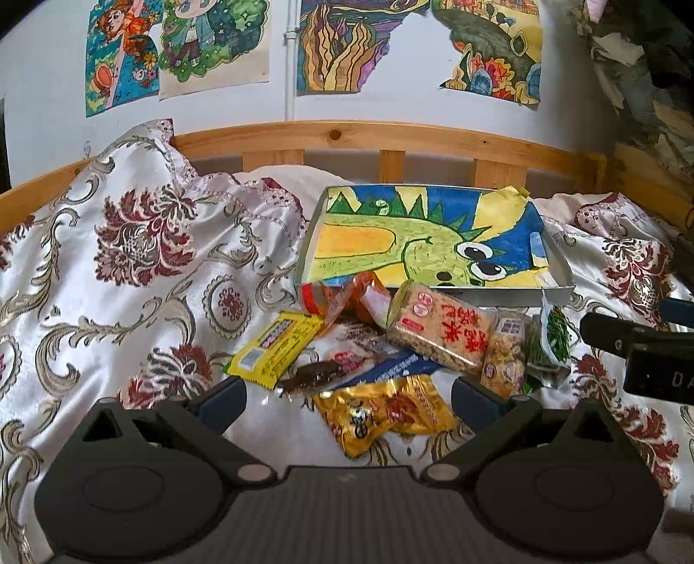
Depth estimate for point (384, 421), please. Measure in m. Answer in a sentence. I'd say 0.225 m.
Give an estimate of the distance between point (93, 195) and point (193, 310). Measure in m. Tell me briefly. Straight line: 0.240 m.
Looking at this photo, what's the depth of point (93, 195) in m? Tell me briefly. Looks like 0.303 m.
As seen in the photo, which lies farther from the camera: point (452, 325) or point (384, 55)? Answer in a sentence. The more distant is point (384, 55).
